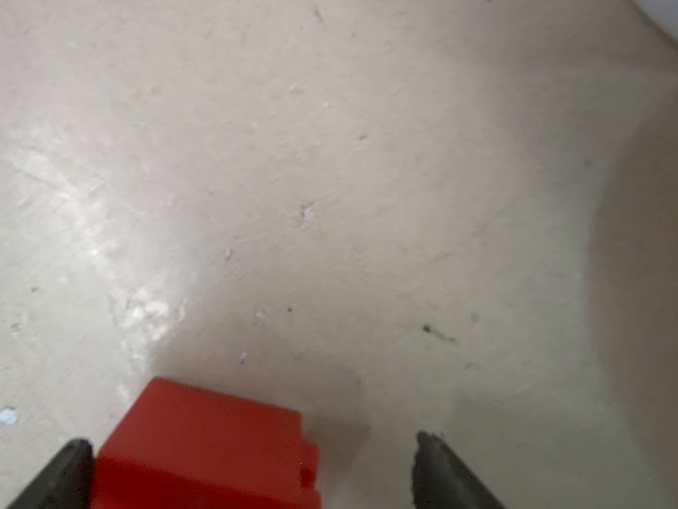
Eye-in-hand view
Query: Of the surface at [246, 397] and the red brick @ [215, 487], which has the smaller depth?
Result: the red brick @ [215, 487]
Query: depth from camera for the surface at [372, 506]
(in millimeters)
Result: about 122 millimeters
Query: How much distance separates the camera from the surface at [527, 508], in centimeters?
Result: about 12.5 centimeters
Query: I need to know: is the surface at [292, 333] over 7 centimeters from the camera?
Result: yes
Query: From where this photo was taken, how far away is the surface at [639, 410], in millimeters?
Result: about 123 millimeters
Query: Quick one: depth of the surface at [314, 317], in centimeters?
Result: about 11.4 centimeters
